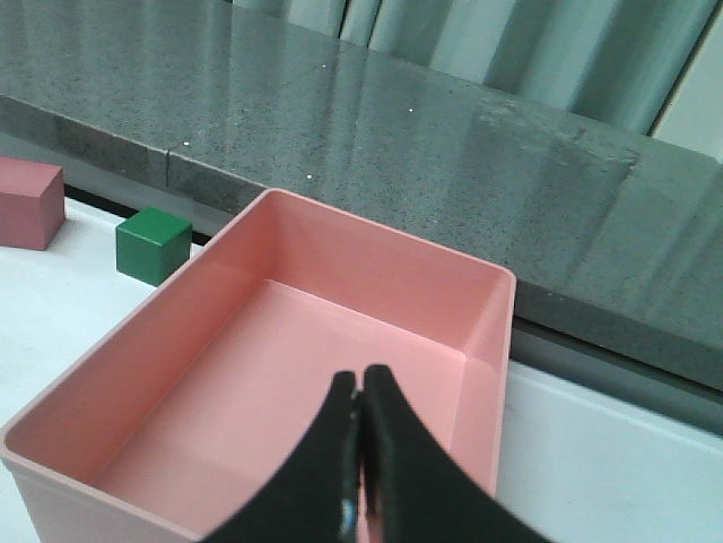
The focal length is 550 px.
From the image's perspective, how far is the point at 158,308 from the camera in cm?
37.1

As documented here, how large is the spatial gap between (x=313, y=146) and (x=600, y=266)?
332mm

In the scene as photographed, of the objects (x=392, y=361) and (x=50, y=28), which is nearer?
(x=392, y=361)

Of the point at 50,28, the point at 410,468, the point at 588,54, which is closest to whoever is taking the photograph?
the point at 410,468

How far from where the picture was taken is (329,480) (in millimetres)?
74

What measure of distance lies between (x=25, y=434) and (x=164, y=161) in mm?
325

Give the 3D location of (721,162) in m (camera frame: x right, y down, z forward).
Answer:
(0.654, -0.173, 1.010)

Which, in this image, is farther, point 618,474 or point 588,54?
point 588,54

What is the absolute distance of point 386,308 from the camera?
1.778 ft

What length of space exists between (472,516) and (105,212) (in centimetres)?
61.5

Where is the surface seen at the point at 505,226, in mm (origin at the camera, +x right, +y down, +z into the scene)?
(155, -33, 584)

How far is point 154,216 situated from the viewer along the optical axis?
53.2cm

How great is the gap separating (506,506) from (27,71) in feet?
2.11

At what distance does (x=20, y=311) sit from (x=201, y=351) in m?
0.15

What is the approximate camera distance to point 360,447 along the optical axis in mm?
89

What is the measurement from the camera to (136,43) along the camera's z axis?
0.77 metres

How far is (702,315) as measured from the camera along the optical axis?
0.53m

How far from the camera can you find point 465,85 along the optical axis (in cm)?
103.0

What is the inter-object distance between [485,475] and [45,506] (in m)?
0.23

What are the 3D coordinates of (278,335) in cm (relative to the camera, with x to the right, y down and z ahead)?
(-7.1, 6.9, 50.1)

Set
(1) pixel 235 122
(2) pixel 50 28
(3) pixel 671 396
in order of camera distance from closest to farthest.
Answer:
1. (3) pixel 671 396
2. (1) pixel 235 122
3. (2) pixel 50 28

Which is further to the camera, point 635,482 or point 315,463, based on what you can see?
point 635,482

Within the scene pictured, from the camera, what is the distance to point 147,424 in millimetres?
395
